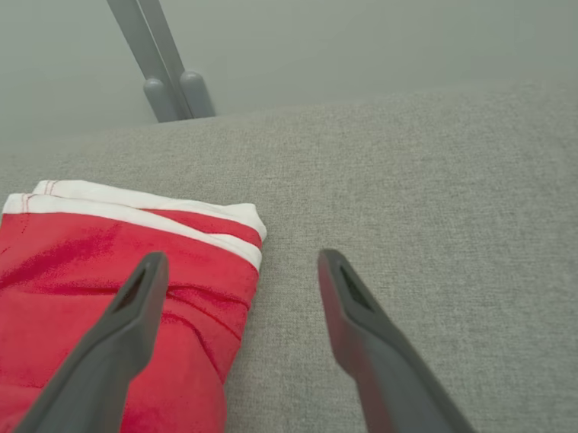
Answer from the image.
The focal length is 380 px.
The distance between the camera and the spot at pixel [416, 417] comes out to three inches.
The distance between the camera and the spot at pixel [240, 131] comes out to thirteen inches.
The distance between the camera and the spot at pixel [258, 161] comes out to eleven inches.
